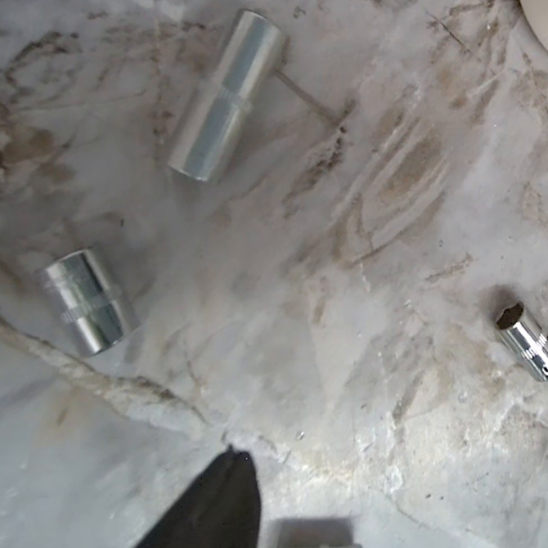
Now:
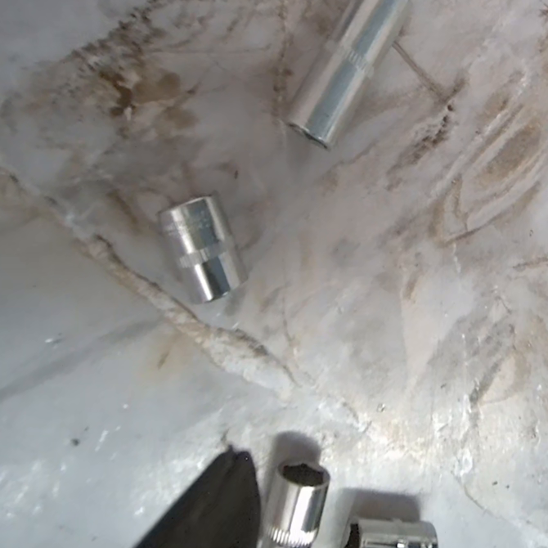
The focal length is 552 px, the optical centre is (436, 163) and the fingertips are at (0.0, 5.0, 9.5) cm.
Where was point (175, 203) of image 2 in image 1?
[55, 259]
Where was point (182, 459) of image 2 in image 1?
[92, 514]
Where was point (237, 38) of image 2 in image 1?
[110, 87]
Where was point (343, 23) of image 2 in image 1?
[215, 60]
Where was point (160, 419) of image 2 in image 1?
[66, 476]
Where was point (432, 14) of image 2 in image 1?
[314, 39]
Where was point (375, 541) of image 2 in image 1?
out of view
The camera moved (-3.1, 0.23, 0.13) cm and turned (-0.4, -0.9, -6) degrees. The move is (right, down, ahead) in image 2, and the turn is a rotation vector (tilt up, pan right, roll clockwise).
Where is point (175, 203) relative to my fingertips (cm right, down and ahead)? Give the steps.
Same point in image 1: (55, 259)
Lens distortion: small
Without the rotation = (55, 259) rotated by (0.4, 0.9, 6) degrees = (60, 215)
Parallax in x = 60 - 175 = -115 px
Pixels from centre = 60 - 436 = -376 px
Depth = (focal length · move right - pixels from centre · move ahead) / parallax = (552 · (-3.1) - (-376) · 0.13) / (-115) = (-1711.2 - (-48.88)) / (-115) = -1662.32 / (-115) = 14.5 cm
Right of the camera = (x - centre x) · depth / focal length = (175 - 436) · 14.5 / 552 = -6.9 cm
Down from the camera = (y - centre y) · depth / focal length = (203 - 163) · 14.5 / 552 = 1.1 cm
From the fingertips = (right, down, depth) - fingertips = (-6.9, 1.1, 14.5) - (0.0, 5.0, 9.5) = (-6.9, -3.9, 5.0) cm
Is that point where the fingertips would close? no
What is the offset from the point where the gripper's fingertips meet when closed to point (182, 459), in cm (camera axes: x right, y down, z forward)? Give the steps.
Same point in image 1: (92, 514)
Lens distortion: small
Without the rotation = (92, 514) rotated by (0.4, 0.9, 6) degrees = (71, 468)
Parallax in x = 71 - 182 = -111 px
Pixels from centre = 71 - 436 = -365 px
Depth = (focal length · move right - pixels from centre · move ahead) / parallax = (552 · (-3.1) - (-365) · 0.13) / (-111) = (-1711.2 - (-47.45)) / (-111) = -1663.75 / (-111) = 15.0 cm
Right of the camera ≈ -6.9 cm
Down from the camera ≈ 7.5 cm
From the fingertips = (right, down, depth) - fingertips = (-6.9, 7.5, 15.0) - (0.0, 5.0, 9.5) = (-6.9, 2.5, 5.5) cm
Is that point where the fingertips would close? no
